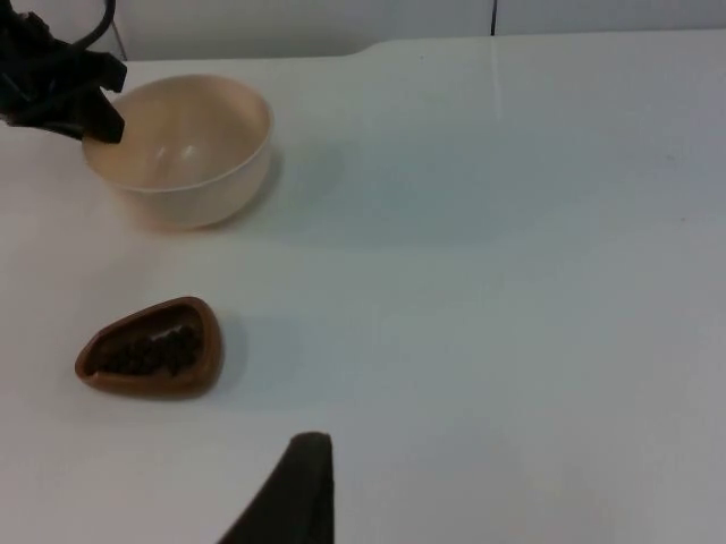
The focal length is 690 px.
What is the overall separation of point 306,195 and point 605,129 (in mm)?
271

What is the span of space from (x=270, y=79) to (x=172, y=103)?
0.145 m

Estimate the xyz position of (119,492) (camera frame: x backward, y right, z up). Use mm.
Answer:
(-420, -146, -121)

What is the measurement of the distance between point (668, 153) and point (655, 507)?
323 millimetres

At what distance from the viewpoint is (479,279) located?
0.512 metres

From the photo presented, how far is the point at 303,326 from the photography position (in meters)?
0.493

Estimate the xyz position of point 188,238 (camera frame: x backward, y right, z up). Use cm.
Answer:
(-55.9, -13.9, 4.3)

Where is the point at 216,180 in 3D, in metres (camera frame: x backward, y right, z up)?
(-0.495, -0.104, 0.080)

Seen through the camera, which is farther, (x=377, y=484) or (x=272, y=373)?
(x=272, y=373)

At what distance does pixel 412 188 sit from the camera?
0.582 meters

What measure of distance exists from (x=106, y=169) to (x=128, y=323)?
13.5 centimetres

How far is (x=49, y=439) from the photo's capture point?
1.467ft

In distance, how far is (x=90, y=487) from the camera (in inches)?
16.67

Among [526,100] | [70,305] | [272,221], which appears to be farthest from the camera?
[526,100]

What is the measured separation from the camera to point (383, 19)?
0.720 meters

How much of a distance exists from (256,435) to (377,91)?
1.253 ft

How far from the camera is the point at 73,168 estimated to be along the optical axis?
626 mm

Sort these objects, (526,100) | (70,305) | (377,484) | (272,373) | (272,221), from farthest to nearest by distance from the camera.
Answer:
(526,100), (272,221), (70,305), (272,373), (377,484)

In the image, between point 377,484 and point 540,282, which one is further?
point 540,282

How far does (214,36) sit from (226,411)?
460 millimetres

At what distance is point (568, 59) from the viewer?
0.692 meters

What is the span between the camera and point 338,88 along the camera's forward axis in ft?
2.242

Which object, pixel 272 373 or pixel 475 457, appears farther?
pixel 272 373
